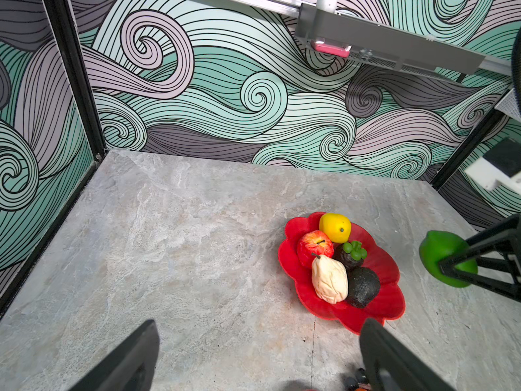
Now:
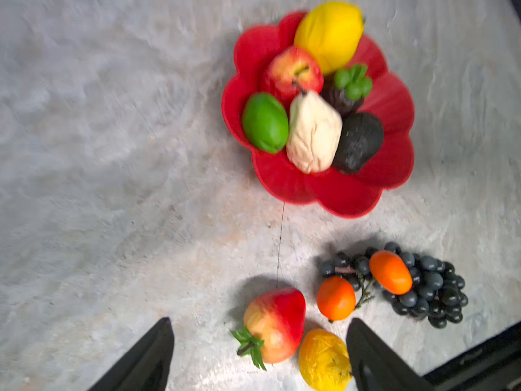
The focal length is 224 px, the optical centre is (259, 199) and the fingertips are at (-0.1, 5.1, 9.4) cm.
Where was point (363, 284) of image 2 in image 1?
out of view
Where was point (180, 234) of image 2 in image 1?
[242, 334]
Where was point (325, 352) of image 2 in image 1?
out of view
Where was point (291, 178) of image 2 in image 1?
[319, 305]
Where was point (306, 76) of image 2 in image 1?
[323, 245]
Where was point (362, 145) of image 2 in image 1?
[364, 287]
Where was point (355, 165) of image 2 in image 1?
[362, 300]
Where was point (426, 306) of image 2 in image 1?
out of view
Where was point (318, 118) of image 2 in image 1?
[332, 269]
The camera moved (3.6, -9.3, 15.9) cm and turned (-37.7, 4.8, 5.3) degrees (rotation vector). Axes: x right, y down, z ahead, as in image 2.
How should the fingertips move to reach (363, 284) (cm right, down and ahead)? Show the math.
Match in image 1: out of view, so can't triangulate
Estimated depth ≈ 26.6 cm
Right of the camera ≈ 12.5 cm
Down from the camera ≈ 9.4 cm
From the fingertips = (right, down, depth) − fingertips = (12.5, 9.4, 26.6) − (-0.1, 5.1, 9.4) = (12.6, 4.3, 17.2) cm
If I closed now, would that point be between the fingertips? no
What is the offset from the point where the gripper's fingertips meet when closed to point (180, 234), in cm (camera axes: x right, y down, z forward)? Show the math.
Match in image 1: (242, 334)
Lens distortion: small, but non-square pixels can throw off triangulation
Estimated depth ≈ 25.2 cm
Right of the camera ≈ -8.8 cm
Down from the camera ≈ 3.7 cm
From the fingertips = (right, down, depth) − fingertips = (-8.8, 3.7, 25.2) − (-0.1, 5.1, 9.4) = (-8.7, -1.4, 15.8) cm
If I closed now, would that point be between the fingertips? no
